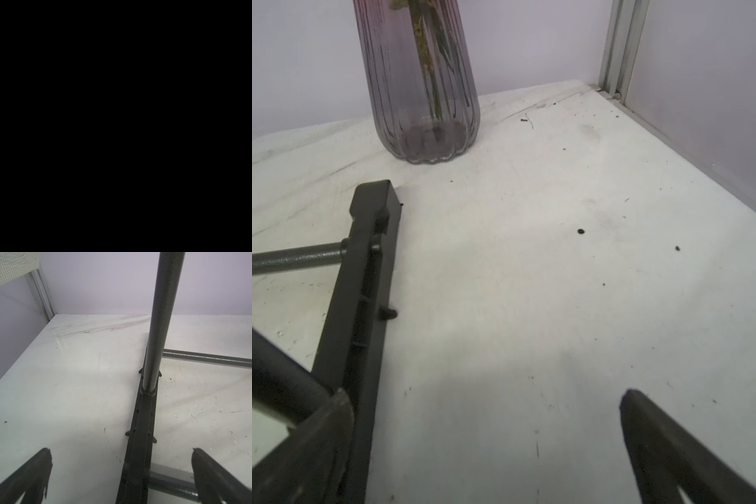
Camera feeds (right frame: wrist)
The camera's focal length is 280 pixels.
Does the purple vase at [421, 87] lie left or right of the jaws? left
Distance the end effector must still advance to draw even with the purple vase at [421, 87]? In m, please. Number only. 0.204
